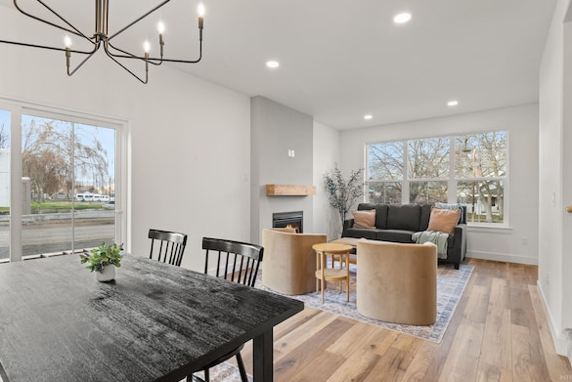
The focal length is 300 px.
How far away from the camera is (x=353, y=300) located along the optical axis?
3.16 metres

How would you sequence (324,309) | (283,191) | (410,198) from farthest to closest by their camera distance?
(410,198) → (283,191) → (324,309)

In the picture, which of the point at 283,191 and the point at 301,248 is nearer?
the point at 301,248

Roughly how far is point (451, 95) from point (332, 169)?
2901 millimetres

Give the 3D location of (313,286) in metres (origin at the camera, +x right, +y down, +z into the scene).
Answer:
(0.32, 1.11, 3.42)

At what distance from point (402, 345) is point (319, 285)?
4.78 ft

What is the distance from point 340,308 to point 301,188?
8.44 feet

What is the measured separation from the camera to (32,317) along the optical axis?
1.07 m

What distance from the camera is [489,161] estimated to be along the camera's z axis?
520cm

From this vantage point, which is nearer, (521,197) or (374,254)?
(374,254)

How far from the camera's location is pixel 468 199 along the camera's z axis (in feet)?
17.7

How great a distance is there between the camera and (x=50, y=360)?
0.80 metres

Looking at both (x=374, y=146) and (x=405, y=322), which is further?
(x=374, y=146)

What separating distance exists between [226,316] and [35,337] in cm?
57

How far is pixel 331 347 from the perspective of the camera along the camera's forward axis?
88.1 inches

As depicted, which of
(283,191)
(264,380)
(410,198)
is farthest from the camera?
(410,198)

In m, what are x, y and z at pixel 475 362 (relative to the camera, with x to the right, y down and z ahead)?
(1.31, 1.19, 2.01)

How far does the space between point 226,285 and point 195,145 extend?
283cm

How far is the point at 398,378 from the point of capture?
1.85 meters

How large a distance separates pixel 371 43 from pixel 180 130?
2417mm

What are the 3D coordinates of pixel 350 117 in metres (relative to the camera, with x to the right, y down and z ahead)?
(1.28, -1.44, 5.78)

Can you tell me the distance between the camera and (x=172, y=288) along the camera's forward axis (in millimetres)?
1383

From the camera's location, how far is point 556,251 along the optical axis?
223 centimetres
